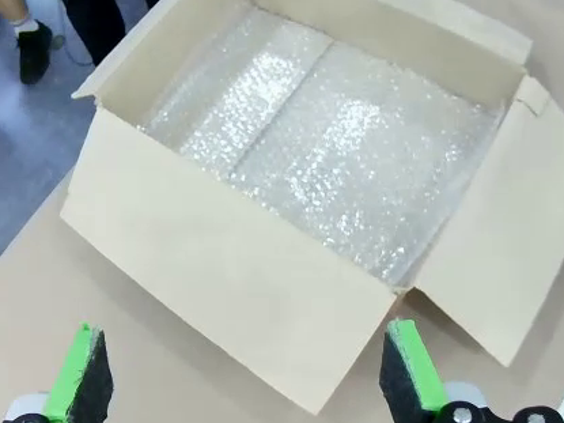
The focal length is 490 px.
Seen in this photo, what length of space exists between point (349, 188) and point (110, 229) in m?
0.245

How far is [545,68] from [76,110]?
1.587 m

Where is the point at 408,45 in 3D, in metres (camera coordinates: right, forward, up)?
(0.144, 0.517, 0.182)

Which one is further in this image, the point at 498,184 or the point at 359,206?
the point at 359,206

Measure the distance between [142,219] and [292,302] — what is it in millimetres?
162

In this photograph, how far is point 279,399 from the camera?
44.2 centimetres

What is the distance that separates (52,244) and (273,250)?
0.921ft

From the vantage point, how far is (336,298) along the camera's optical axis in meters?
0.387

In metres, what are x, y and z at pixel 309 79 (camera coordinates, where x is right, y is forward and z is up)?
(0.034, 0.562, 0.153)

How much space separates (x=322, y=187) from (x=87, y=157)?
244 mm

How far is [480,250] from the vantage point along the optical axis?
387 mm

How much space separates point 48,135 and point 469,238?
1.644 m

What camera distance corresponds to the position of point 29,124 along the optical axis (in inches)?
66.06

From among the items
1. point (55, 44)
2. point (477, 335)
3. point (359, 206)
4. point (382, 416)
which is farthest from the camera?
point (55, 44)

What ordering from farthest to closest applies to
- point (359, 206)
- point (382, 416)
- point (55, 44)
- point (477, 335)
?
point (55, 44)
point (359, 206)
point (382, 416)
point (477, 335)

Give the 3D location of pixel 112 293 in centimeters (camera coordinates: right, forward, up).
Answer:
(-17.8, 49.3, -8.7)

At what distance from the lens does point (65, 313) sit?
1.606ft

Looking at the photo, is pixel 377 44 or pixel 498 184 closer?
pixel 498 184

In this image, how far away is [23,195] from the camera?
156.2 cm

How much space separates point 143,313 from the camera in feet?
1.584

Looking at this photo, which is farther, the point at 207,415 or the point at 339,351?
the point at 207,415

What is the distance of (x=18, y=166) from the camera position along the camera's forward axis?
1611 mm

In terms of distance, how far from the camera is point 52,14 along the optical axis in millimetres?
1896
